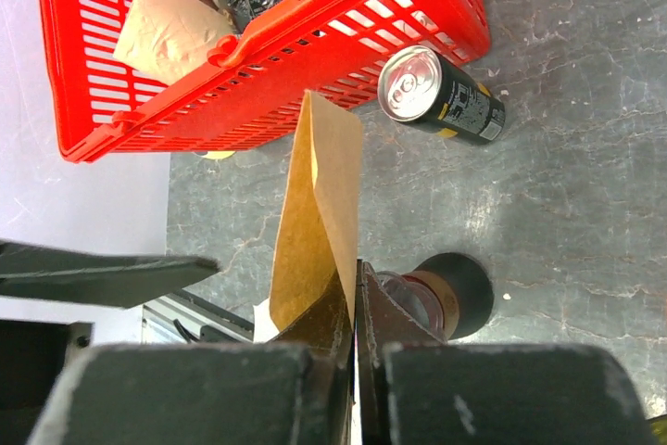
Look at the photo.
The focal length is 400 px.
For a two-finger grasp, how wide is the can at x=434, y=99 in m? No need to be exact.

~0.05 metres

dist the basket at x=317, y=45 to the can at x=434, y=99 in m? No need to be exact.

~0.10 metres

